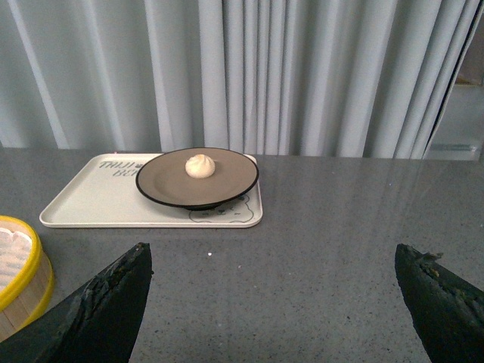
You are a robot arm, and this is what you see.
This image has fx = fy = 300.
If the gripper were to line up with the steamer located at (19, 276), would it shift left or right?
Left, judging by the image.
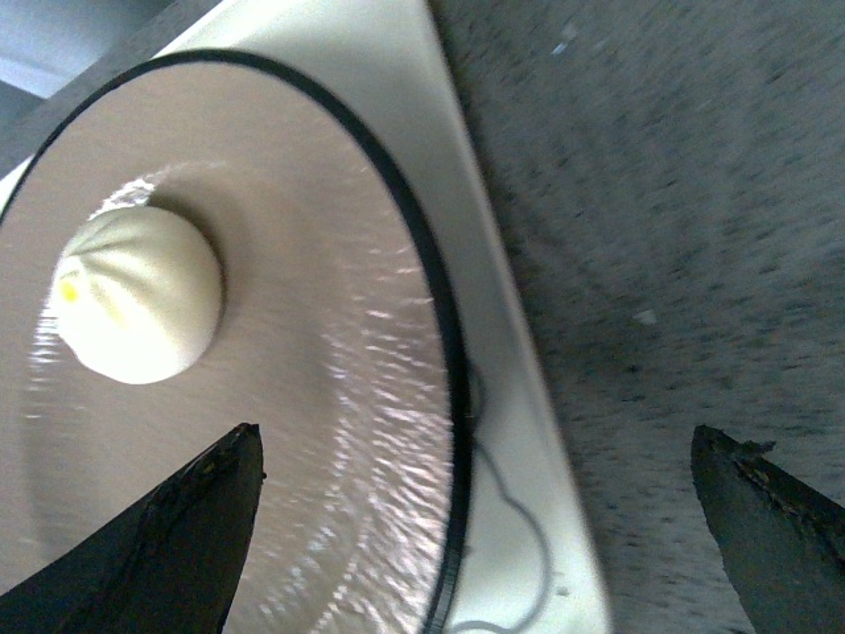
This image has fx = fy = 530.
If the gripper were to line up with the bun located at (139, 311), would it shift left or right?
Left, judging by the image.
